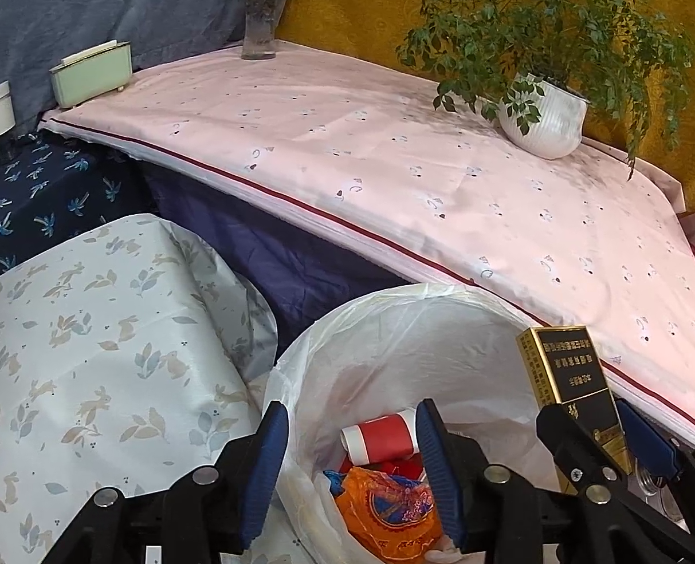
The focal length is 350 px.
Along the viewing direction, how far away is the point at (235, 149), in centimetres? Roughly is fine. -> 35 centimetres
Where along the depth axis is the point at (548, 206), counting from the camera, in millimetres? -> 395 millimetres
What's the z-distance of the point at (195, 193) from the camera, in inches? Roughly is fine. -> 24 inches
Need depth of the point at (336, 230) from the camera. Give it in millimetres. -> 317 millimetres
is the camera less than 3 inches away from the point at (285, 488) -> no
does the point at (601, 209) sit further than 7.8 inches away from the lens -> yes
